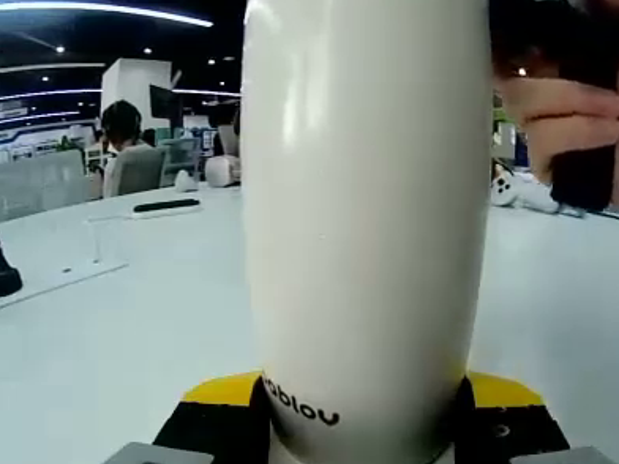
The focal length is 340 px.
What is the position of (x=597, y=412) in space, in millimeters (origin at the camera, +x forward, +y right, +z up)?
(81, 109, -77)

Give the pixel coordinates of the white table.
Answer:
(76, 351)

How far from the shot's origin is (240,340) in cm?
17.4

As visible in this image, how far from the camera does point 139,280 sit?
258 millimetres

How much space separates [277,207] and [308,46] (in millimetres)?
33

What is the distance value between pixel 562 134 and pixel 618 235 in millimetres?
347

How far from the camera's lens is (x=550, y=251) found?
27.6 cm

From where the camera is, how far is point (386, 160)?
5.9 centimetres

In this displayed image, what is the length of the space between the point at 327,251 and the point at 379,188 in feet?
0.053

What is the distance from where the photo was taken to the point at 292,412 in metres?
0.079

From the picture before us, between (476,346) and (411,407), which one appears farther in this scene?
(476,346)

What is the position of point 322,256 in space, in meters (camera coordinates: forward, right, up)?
(0.066, 0.003, -0.005)

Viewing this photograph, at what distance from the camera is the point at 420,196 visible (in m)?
0.061

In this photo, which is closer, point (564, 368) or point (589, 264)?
point (564, 368)

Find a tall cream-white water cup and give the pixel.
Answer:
(368, 145)

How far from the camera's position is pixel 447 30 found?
0.055 m

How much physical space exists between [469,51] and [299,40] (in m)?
0.036

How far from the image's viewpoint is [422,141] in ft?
0.193

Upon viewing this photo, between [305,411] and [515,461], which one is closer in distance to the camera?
[515,461]
